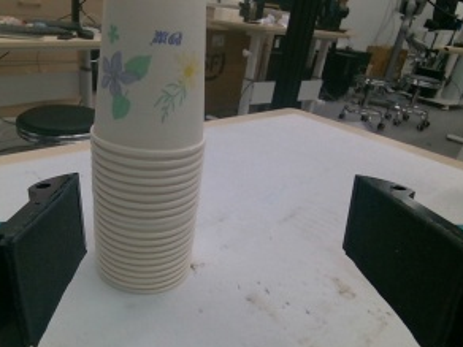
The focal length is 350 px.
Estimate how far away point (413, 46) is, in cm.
373.2
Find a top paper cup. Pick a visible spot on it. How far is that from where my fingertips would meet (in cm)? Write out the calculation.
Where the fingertips would meet: at (213, 212), depth ≈ 11.4 cm
Top paper cup: at (149, 102), depth ≈ 17.7 cm
Forward = object depth - fingertip depth = 17.7 - 11.4 = 6.3 cm
Right of the fingertips ≈ -2.7 cm
Down from the fingertips ≈ -5.2 cm
Total distance = sqrt(forward^2 + right^2 + down^2) = sqrt(6.3^2 + (-2.7)^2 + (-5.2)^2) = 8.6 cm
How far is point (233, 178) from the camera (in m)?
0.413
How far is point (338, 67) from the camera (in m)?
3.863
